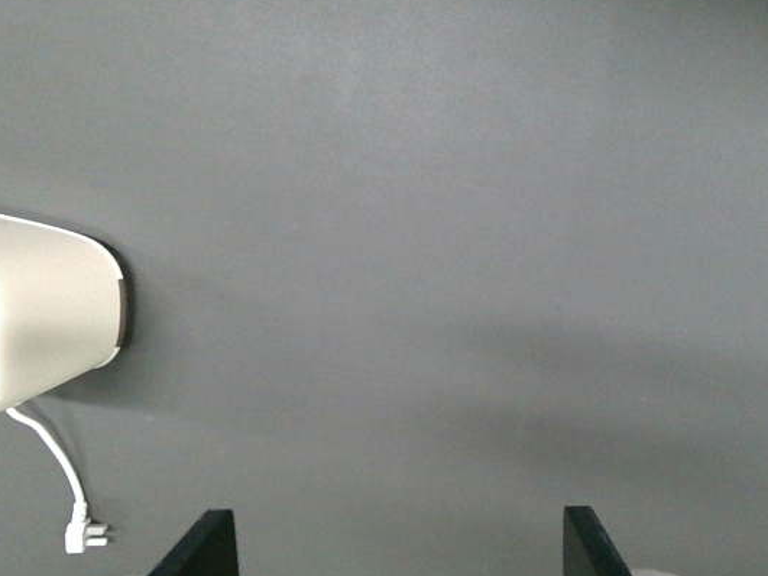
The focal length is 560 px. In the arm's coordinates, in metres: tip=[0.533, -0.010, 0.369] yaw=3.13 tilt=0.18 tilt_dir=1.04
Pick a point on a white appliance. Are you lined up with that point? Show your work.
White appliance: pixel (42, 319)
Where the gripper would land: (461, 302)
Error right in the image ≈ -0.325 m
Error up in the image ≈ 0.009 m (measured in the arm's xy plane; from this camera angle, the point appears below the landing spot)
Image right, in the arm's axes = (cos(yaw), sin(yaw)) = (cos(3.13), sin(3.13)) = (-1.000, 0.012)
Image up, in the arm's axes = (-sin(yaw), cos(yaw)) = (-0.012, -1.000)
Move = error right × image right + error up × image up = -0.325 × (-1.000, 0.012) + 0.009 × (-0.012, -1.000) = (0.325, -0.013) m
New position = tip + move = (0.533, -0.010) + (0.325, -0.013) = (0.858, -0.023) m
Distance to move = √(0.325² + (-0.013)²) = 0.325 m
Lined up (within 0.02 m)? 0.325 ≥ 0.02, so no
